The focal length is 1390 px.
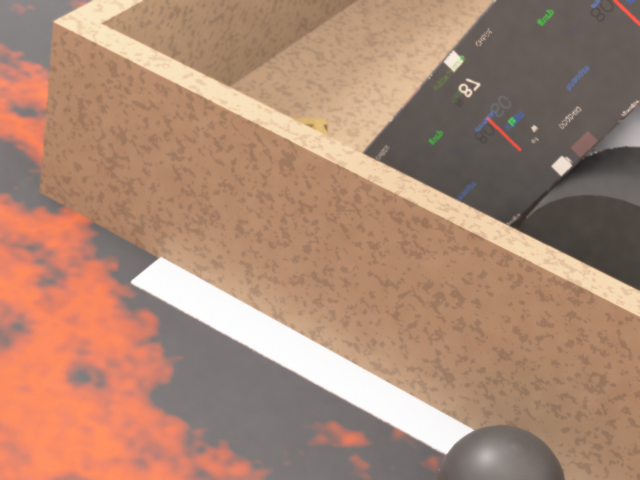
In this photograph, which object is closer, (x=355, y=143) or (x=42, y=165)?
(x=42, y=165)

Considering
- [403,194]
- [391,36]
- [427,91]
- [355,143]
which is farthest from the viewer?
[391,36]

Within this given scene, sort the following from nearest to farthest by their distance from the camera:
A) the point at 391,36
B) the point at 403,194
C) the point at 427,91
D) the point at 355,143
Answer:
the point at 403,194, the point at 427,91, the point at 355,143, the point at 391,36

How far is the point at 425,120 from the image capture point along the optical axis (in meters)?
0.50

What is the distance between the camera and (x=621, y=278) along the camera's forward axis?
0.47m

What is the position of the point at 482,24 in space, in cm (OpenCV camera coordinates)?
(5.5, -7.3, 47.3)

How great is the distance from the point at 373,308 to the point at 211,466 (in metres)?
0.08

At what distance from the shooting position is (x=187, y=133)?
18.79 inches

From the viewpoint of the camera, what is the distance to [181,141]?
0.48 meters

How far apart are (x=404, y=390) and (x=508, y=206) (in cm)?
7.8

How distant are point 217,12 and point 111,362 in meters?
0.17

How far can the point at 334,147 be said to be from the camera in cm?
45.7

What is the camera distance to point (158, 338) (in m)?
0.48

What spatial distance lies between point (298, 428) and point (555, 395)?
0.09 meters

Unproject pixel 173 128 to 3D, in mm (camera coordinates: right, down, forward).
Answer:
(-51, -38, 480)

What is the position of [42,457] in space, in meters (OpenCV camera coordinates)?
(-0.086, 0.067, 0.429)

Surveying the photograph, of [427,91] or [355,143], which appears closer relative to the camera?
[427,91]

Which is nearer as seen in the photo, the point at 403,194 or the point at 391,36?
the point at 403,194

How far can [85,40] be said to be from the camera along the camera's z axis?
0.48 m

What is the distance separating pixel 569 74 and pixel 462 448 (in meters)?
0.13

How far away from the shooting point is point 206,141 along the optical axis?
1.557ft

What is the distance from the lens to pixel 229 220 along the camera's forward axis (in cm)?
48.6

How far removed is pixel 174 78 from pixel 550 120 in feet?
0.42
